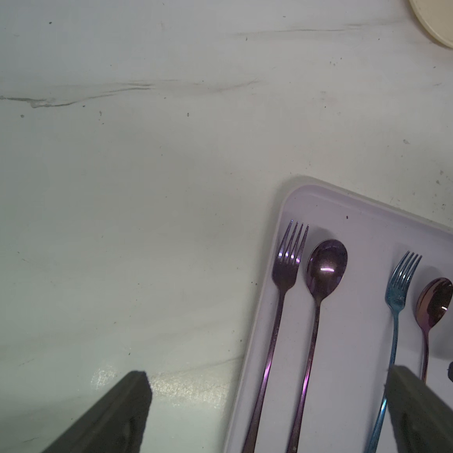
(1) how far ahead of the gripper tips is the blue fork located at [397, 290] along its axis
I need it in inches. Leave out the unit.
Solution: 6.0
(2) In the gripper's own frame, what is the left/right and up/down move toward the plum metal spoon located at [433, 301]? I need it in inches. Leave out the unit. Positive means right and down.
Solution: 7.3, 3.7
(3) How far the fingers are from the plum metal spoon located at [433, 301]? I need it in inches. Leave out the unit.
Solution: 10.0
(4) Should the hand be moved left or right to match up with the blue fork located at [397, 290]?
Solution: right
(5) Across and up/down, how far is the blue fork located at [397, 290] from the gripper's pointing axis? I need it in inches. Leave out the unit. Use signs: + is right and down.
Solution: 6.0, 3.4
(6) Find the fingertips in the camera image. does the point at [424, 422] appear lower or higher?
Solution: lower
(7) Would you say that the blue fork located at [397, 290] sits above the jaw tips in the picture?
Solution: yes
